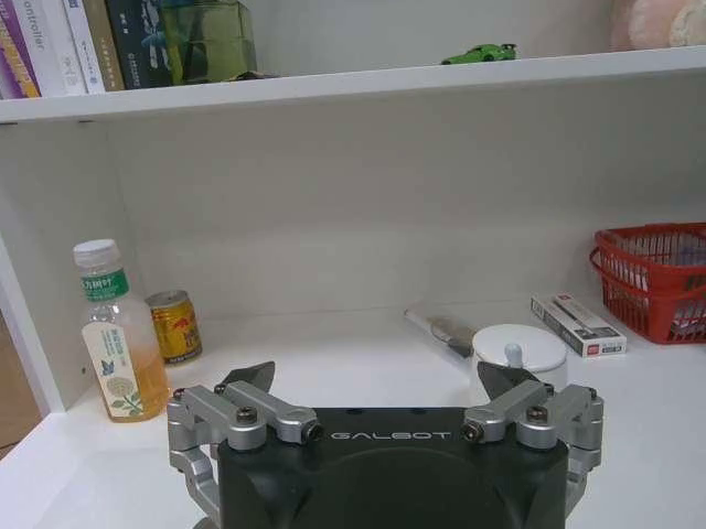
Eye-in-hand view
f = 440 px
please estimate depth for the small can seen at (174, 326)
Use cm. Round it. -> Approximately 58cm.
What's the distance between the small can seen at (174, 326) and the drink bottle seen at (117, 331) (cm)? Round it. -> Estimated: 13cm.
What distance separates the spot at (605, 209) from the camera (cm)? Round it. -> 67cm or so.
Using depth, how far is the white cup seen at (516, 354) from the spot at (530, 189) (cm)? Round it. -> About 38cm.
